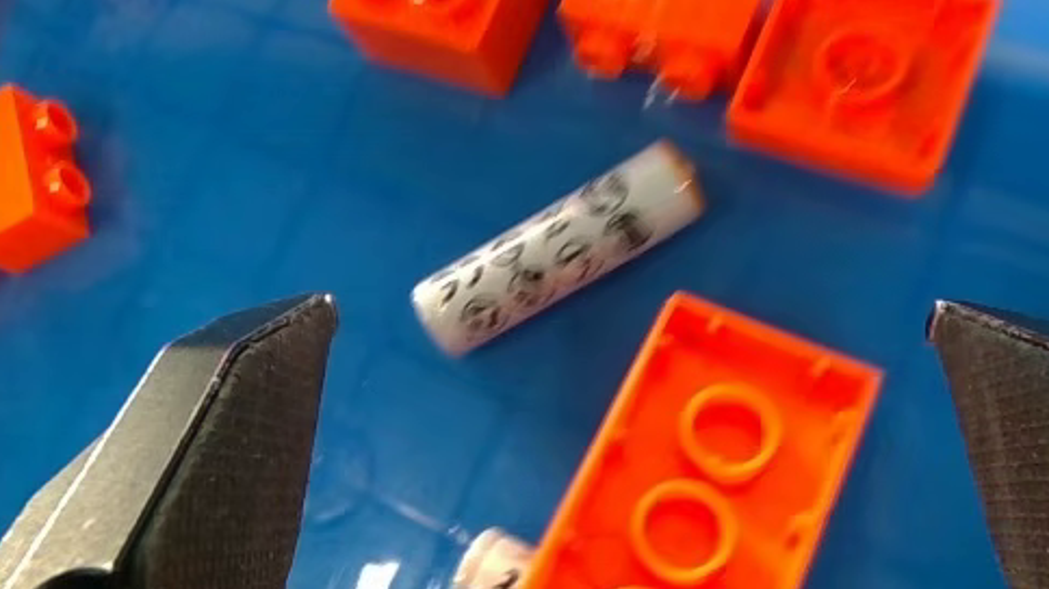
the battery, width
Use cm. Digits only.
1.4
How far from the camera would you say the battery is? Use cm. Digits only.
13.6
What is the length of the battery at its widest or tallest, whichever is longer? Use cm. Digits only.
4.9
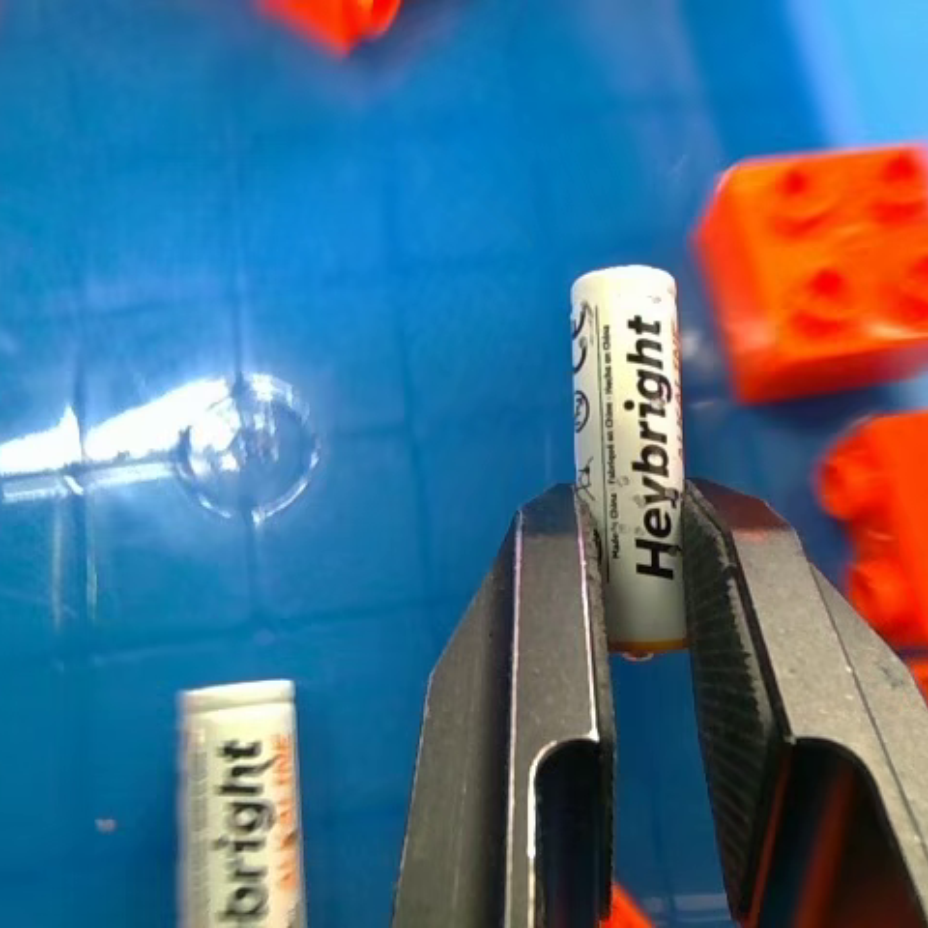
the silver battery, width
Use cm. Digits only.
1.3
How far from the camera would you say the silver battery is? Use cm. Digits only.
9.3
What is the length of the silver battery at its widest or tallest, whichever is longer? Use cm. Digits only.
5.0
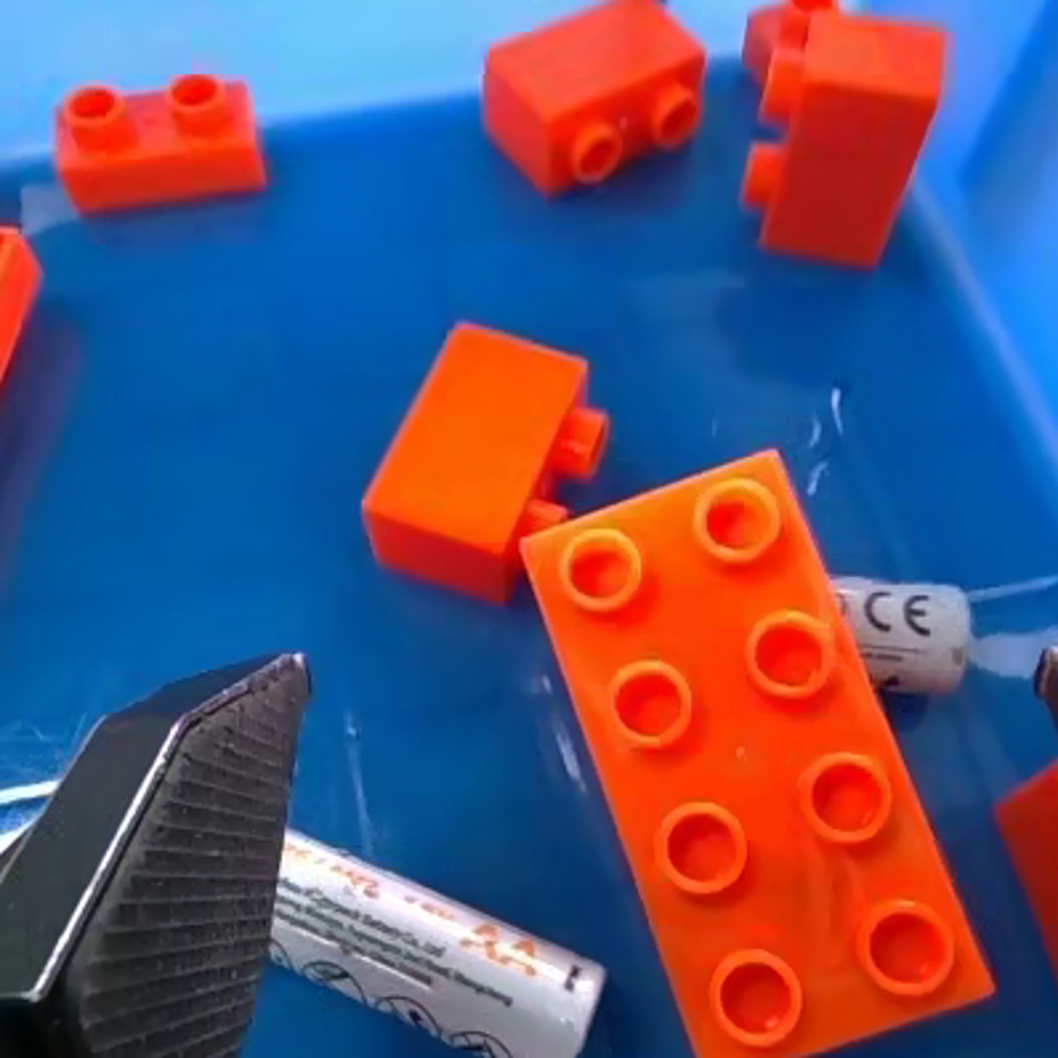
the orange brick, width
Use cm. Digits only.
2.9
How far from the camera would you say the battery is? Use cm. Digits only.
10.4
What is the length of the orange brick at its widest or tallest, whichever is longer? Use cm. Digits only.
5.9
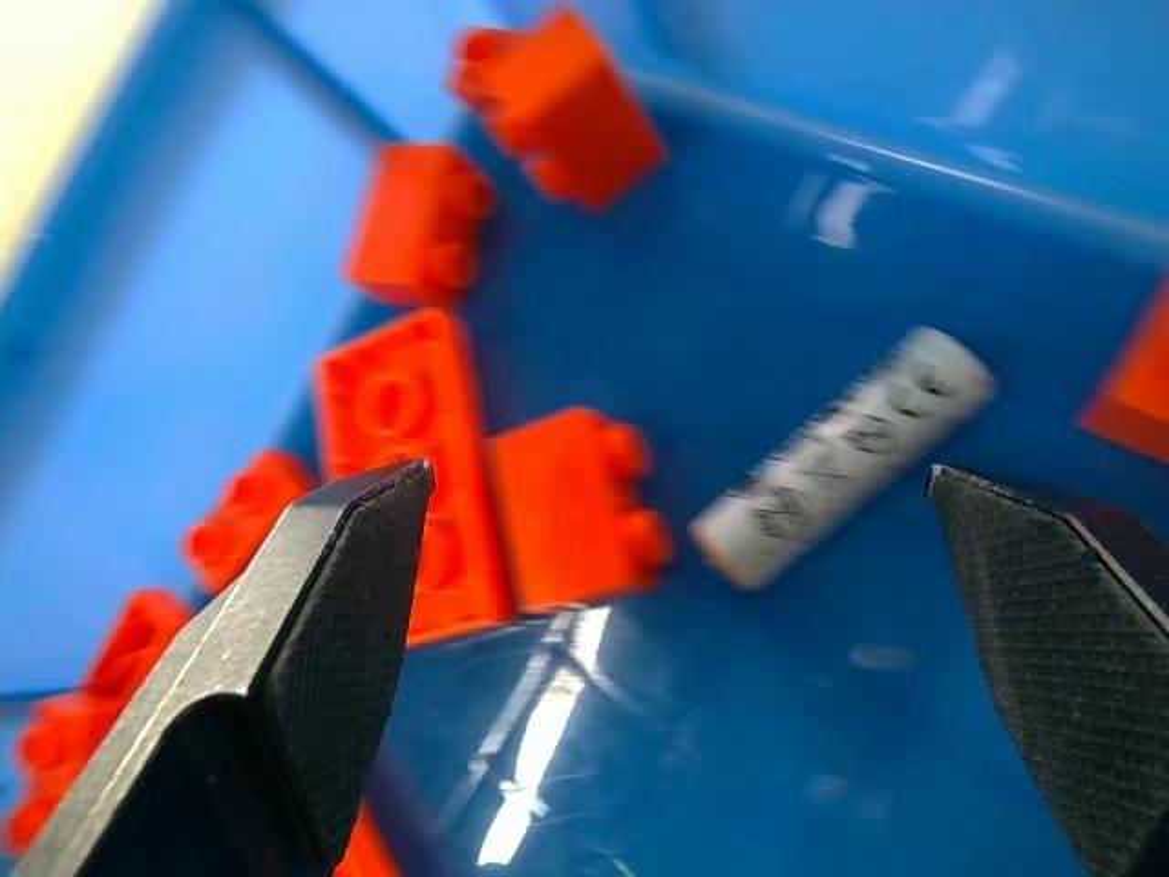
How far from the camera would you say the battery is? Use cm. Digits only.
10.9
